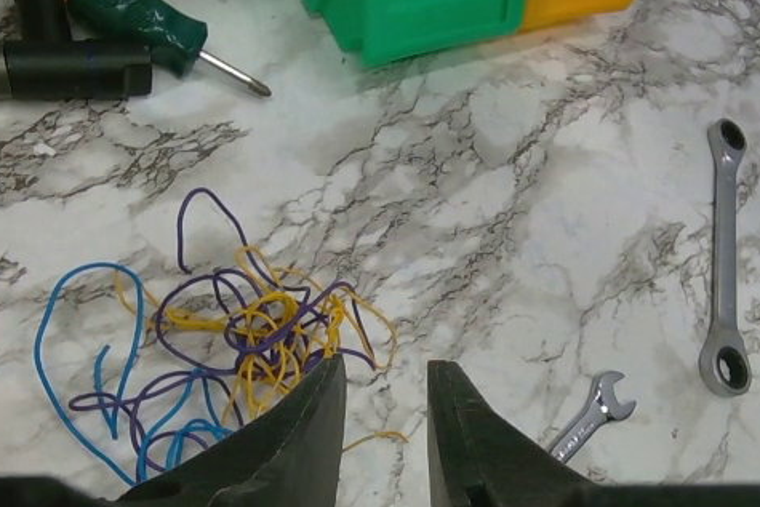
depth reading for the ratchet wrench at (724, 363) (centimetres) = 41.6
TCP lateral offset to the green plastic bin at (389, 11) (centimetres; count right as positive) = -0.8
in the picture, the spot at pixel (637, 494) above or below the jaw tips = below
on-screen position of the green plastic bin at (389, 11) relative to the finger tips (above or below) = above
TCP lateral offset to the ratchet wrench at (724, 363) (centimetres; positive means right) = 21.1
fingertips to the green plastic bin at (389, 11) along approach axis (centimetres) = 24.4
